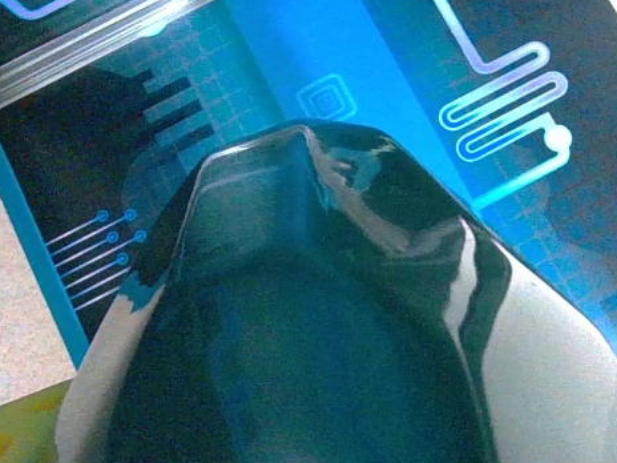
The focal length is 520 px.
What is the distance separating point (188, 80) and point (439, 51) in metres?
0.391

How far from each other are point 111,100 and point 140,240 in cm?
22.5

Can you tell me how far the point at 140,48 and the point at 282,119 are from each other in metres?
0.254

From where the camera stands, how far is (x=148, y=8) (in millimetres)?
803

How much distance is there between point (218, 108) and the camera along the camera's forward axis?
803 millimetres

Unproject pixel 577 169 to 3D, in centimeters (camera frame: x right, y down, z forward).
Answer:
(40.0, -9.2, 74.3)

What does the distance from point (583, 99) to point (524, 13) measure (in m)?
0.159

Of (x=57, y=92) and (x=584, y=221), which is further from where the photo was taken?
(x=57, y=92)

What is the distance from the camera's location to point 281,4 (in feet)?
2.653

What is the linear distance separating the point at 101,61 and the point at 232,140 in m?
0.246

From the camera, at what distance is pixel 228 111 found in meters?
0.802

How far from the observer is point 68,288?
79.4 centimetres

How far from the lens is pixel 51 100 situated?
32.59 inches

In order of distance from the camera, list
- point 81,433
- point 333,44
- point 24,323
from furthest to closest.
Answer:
point 333,44 > point 24,323 > point 81,433

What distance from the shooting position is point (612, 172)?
737 millimetres

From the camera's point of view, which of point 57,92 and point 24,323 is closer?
point 24,323

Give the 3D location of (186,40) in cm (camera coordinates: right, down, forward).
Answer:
(-19.0, -29.9, 81.7)

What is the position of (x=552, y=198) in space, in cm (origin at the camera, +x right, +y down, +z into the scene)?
(36.1, -4.8, 74.3)

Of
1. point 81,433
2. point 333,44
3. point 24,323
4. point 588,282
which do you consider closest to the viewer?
point 81,433

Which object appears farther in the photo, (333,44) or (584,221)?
(333,44)

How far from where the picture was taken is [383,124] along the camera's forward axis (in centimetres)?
77.7

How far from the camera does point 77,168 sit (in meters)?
0.813

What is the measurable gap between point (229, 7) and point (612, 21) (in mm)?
593
